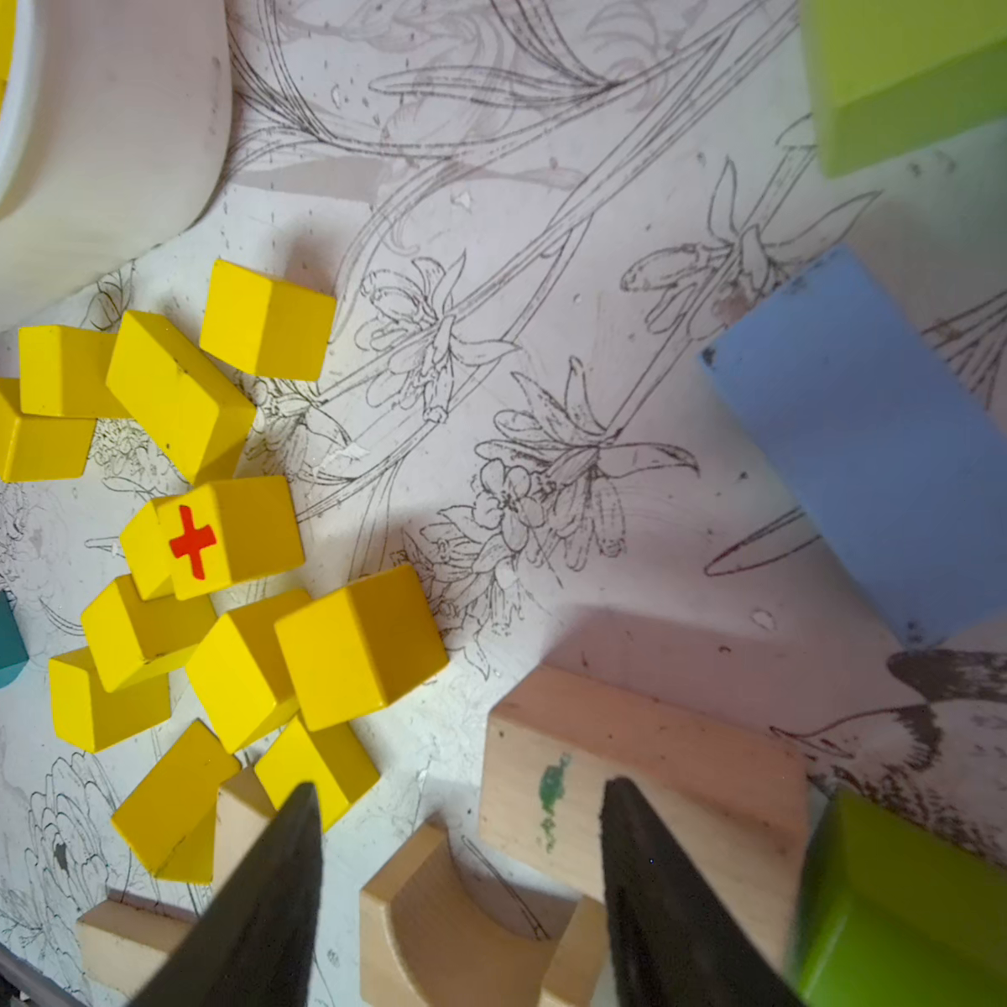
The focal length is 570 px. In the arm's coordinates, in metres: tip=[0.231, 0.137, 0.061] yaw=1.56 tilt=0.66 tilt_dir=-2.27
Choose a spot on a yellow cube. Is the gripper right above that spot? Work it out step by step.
Yellow cube: pixel (359, 644)
Spot straight below the gripper: (528, 748)
Gap right in the image ≈ -0.045 m
Gap up in the image ≈ 0.014 m
Image right, in the arm's axes = (cos(yaw), sin(yaw)) = (cos(1.56), sin(1.56)) = (0.011, 1.000)
Image up, in the arm's axes = (-sin(yaw), cos(yaw)) = (-1.000, 0.011)
Move = gap right × image right + gap up × image up = -0.045 × (0.011, 1.000) + 0.014 × (-1.000, 0.011) = (-0.014, -0.045) m
Target = tip + move = (0.231, 0.137) + (-0.014, -0.045) = (0.217, 0.092) m
Length of the move = √((-0.014)² + (-0.045)²) = 0.047 m
Lined up (within 0.02 m)? 0.047 ≥ 0.02, so no
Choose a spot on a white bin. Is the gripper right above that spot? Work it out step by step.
White bin: pixel (101, 165)
Spot straight below the gripper: (528, 748)
Gap right in the image ≈ -0.122 m
Gap up in the image ≈ 0.131 m
Image right, in the arm's axes = (cos(yaw), sin(yaw)) = (cos(1.56), sin(1.56)) = (0.011, 1.000)
Image up, in the arm's axes = (-sin(yaw), cos(yaw)) = (-1.000, 0.011)
Move = gap right × image right + gap up × image up = -0.122 × (0.011, 1.000) + 0.131 × (-1.000, 0.011) = (-0.132, -0.121) m
Target = tip + move = (0.231, 0.137) + (-0.132, -0.121) = (0.099, 0.016) m
Length of the move = √((-0.132)² + (-0.121)²) = 0.179 m
Lined up (within 0.02 m)? 0.179 ≥ 0.02, so no
